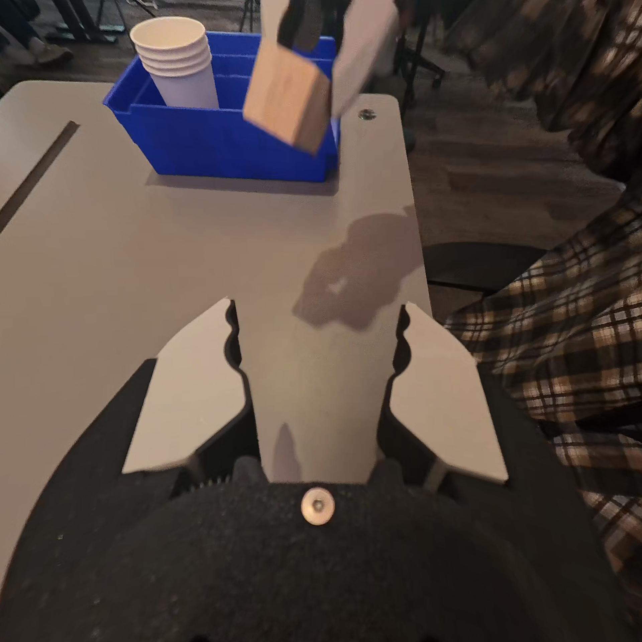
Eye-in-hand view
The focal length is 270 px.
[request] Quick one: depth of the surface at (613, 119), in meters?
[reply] Approx. 0.253 meters.
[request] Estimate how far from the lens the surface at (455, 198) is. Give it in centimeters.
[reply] Approx. 148.0 centimeters.
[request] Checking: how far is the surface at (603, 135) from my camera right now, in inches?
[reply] Approx. 10.4 inches.
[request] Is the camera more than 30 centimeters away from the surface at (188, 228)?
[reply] Yes.
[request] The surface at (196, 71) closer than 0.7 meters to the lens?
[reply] Yes.
